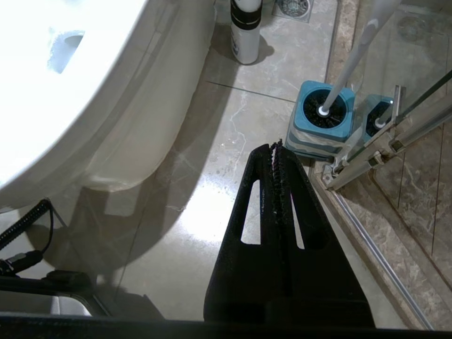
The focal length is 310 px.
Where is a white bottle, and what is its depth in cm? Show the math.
Location: (243, 36)
Edge pixels: (231, 32), (259, 32)
Size in the image = 259 - 231 = 28 px
Actual size: about 5.8 cm
Depth = focal length * actual size / size in the image = 310 * 5.8 / 28 = 64.2 cm
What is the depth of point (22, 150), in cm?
27.6
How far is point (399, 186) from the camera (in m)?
0.628
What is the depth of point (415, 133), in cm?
31.8
